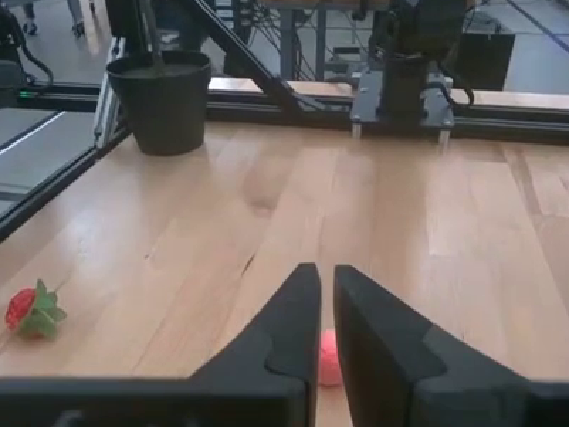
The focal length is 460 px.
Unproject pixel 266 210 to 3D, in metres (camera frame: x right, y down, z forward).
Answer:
(-0.018, -0.003, 0.453)

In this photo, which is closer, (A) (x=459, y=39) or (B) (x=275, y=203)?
(B) (x=275, y=203)

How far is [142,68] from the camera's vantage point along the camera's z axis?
56.1 cm

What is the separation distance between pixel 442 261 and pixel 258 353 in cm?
34.5

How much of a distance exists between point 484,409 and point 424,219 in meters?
0.41

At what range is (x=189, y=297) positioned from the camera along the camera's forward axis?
1.155ft

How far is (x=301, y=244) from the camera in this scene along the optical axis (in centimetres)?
40.5

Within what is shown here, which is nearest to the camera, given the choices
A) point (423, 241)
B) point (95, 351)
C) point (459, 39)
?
point (95, 351)

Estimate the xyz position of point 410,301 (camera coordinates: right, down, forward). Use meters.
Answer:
(0.095, 0.066, 0.344)

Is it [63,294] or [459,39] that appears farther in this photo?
[459,39]

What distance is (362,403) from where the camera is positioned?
80 millimetres

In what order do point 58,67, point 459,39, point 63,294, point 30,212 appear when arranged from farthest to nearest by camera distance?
point 58,67 → point 459,39 → point 30,212 → point 63,294

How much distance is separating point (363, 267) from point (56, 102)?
0.56 metres

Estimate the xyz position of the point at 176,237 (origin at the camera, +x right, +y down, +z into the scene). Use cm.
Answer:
(-9.9, 2.2, 41.9)

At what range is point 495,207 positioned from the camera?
44.7cm

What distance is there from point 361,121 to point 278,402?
0.56 metres

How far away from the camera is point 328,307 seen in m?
0.34

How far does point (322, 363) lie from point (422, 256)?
0.16m

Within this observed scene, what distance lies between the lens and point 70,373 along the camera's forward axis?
29.4 centimetres

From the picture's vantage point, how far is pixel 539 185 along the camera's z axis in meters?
0.48

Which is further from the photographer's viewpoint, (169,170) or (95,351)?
(169,170)

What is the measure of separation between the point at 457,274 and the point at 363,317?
0.32 meters

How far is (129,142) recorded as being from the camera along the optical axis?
0.60m
